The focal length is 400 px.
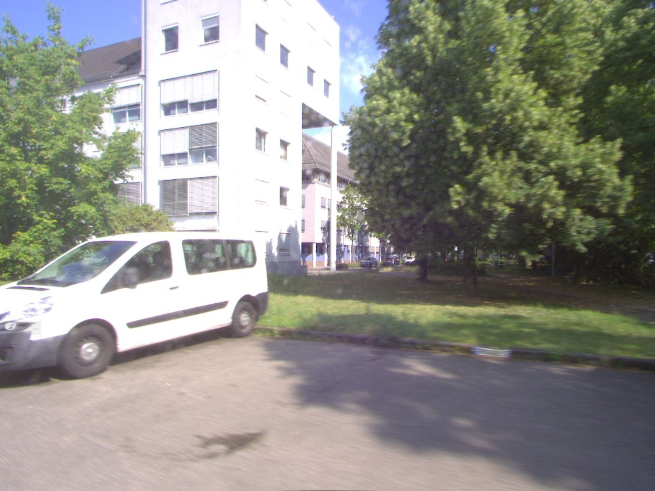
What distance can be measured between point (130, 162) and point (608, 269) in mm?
22789

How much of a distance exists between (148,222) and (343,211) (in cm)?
3592

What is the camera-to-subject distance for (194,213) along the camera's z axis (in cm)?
2472

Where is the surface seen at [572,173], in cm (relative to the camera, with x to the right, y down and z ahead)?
(603, -170, 997)

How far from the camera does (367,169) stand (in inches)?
507

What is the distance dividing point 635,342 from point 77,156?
14.2 m

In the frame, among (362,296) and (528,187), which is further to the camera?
(362,296)

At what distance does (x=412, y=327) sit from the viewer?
26.0ft

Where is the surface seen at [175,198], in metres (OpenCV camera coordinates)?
(-9.53, -2.85, 25.29)

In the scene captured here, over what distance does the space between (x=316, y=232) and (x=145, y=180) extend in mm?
28416

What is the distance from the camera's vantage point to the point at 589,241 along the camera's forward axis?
1156 cm

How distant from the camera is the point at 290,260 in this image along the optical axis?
94.3 ft

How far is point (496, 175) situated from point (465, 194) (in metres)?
0.86

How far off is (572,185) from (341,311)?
21.4 ft

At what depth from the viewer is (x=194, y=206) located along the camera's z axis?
81.2 ft

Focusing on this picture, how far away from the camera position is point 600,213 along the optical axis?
9.67 m

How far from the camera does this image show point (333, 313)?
1013 cm

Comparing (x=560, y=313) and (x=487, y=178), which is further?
(x=560, y=313)

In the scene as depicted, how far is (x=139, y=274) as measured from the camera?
6750 mm

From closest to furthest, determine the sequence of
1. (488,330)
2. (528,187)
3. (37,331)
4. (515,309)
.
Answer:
(37,331), (488,330), (528,187), (515,309)

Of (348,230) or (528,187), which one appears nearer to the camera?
(528,187)

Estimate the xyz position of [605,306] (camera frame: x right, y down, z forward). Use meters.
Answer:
(8.50, 1.80, 12.30)

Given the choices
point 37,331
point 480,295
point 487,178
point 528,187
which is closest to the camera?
point 37,331
